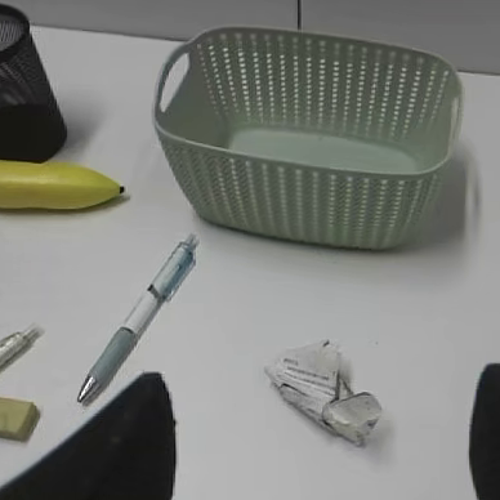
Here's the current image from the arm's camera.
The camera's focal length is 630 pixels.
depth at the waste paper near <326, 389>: 381 mm.
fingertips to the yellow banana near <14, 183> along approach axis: 360 mm.
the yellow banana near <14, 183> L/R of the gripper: Left.
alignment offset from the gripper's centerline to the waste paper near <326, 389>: Right by 4 mm / down by 142 mm.
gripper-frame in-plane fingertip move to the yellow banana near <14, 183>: Left by 220 mm / down by 52 mm.
